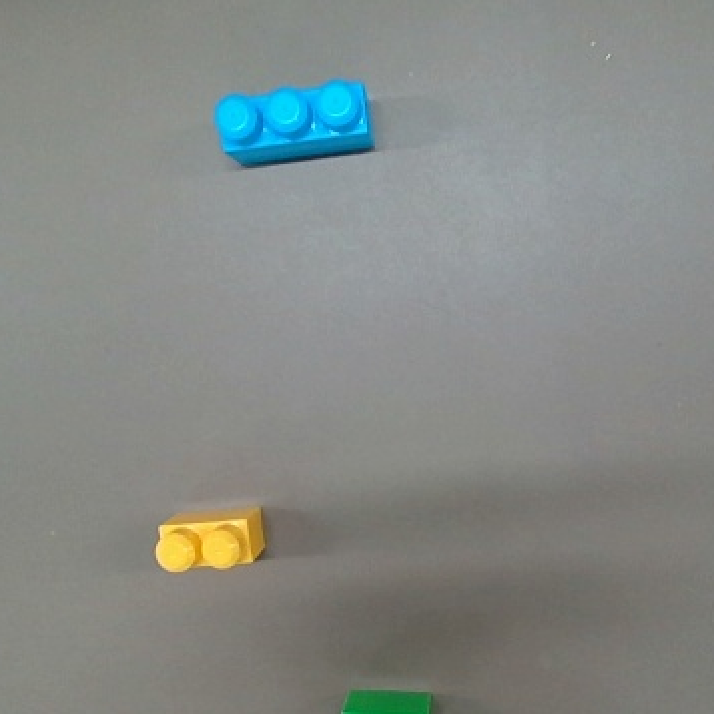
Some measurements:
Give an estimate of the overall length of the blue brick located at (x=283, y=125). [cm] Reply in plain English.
It measures roughly 9.5 cm.
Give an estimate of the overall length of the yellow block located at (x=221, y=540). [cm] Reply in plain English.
It measures roughly 7.2 cm.
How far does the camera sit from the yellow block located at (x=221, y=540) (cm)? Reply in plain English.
It's roughly 52.1 cm from the lens.
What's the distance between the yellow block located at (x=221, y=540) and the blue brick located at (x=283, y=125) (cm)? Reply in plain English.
They're about 26.9 cm apart.
